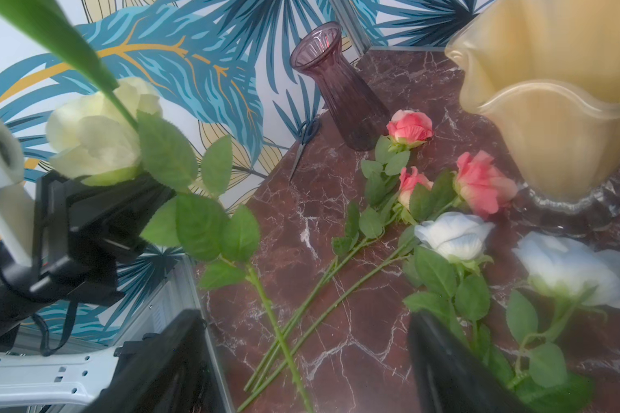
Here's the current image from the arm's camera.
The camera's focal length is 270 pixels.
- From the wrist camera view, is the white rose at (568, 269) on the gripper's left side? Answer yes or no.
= No.
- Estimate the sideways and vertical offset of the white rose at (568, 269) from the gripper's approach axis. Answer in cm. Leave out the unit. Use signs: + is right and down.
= (24.1, 10.2)
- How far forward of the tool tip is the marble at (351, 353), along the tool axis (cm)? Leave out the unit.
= 16.1
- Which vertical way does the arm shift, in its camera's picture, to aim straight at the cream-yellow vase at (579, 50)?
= up
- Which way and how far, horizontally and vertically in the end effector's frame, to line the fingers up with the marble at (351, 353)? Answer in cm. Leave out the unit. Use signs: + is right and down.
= (6.4, 28.5)
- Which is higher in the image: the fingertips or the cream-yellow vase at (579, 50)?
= The cream-yellow vase at (579, 50).
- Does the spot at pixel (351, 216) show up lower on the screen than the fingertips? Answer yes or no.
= No.
